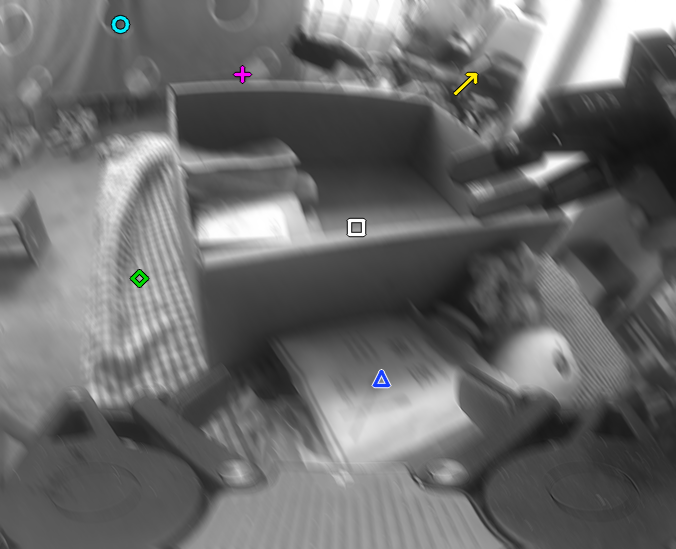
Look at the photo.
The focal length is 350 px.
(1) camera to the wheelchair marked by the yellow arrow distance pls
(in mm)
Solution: 1048
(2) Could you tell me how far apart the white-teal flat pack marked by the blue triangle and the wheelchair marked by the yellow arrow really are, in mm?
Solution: 1233
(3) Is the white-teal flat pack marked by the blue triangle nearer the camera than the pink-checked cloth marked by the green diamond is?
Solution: yep
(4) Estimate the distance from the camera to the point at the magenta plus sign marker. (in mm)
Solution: 1442
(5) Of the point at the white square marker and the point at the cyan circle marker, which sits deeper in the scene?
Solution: point at the cyan circle marker
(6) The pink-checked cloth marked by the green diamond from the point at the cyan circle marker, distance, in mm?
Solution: 1470
